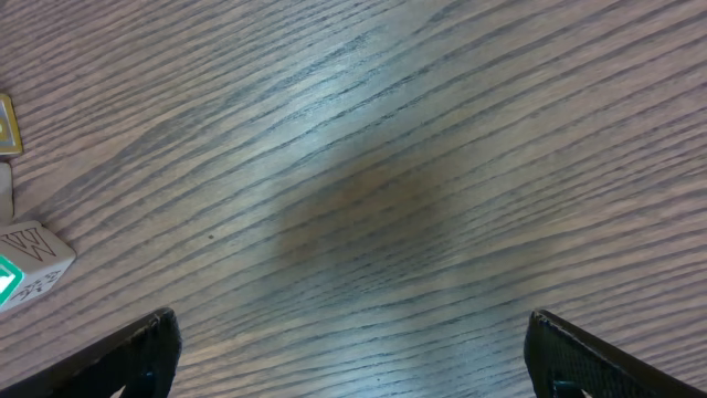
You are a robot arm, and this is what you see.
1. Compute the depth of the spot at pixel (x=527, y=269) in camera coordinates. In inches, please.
7.3 in.
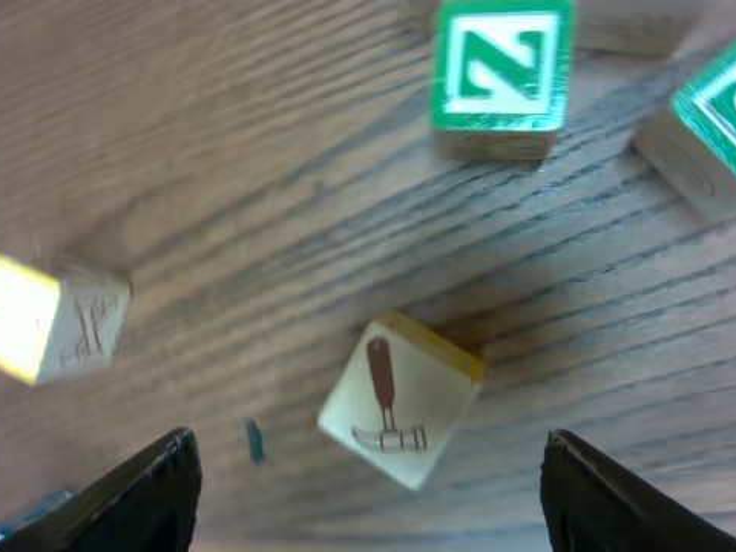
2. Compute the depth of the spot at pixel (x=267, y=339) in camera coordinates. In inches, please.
6.2 in.
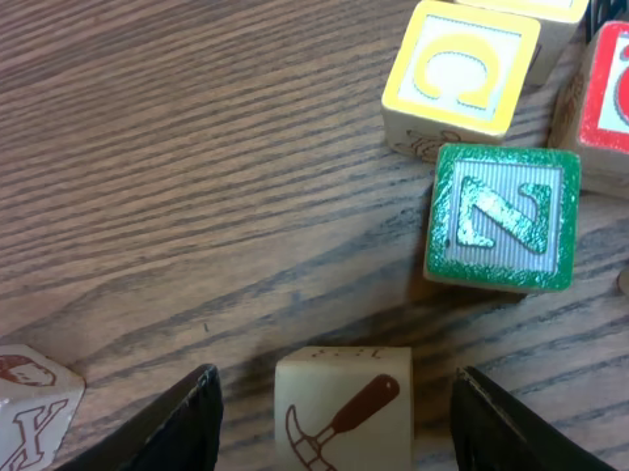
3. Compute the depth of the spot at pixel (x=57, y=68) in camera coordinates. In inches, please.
6.5 in.
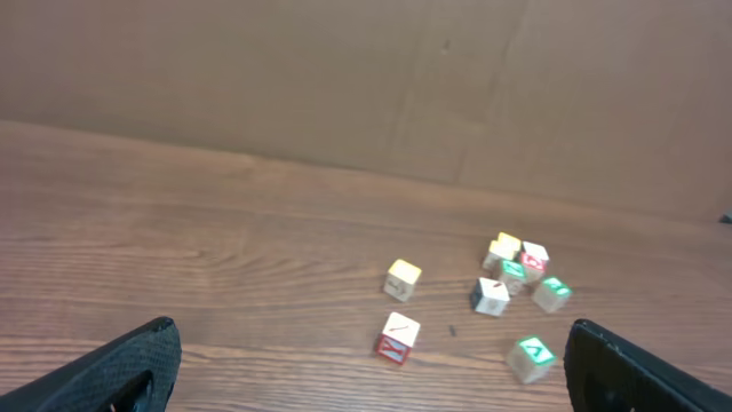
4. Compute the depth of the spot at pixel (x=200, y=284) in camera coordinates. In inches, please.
14.7 in.
